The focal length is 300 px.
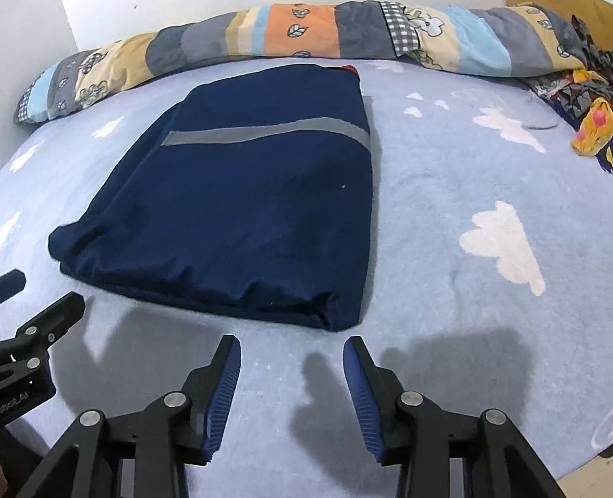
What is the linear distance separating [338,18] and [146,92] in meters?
0.454

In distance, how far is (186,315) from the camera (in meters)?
0.199

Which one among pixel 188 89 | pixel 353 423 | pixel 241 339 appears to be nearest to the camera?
pixel 353 423

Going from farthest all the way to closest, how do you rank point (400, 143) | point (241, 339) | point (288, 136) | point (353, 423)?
point (400, 143) → point (288, 136) → point (241, 339) → point (353, 423)

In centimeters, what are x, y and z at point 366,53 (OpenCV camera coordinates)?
(13.5, -42.2, 53.0)

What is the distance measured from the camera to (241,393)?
0.166m

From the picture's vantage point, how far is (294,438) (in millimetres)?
147

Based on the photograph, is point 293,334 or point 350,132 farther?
point 350,132

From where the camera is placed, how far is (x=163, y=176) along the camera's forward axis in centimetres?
23.1

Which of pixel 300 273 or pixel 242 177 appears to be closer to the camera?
pixel 300 273

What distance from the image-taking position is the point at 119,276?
0.183m

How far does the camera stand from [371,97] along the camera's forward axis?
405mm

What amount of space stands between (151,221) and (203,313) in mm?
81

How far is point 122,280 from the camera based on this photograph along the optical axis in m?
0.187

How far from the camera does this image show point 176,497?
0.039 metres

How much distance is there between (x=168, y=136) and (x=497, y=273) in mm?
329

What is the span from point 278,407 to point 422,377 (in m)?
0.091

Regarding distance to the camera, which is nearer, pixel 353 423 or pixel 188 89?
pixel 353 423

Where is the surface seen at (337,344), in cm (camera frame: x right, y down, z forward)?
(2.0, 6.0, 18.2)

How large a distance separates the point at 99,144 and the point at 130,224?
350 millimetres

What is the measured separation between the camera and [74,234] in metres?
0.191

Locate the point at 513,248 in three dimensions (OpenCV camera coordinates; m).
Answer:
(0.184, -0.003, 0.216)

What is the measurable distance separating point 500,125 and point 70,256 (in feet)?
1.832
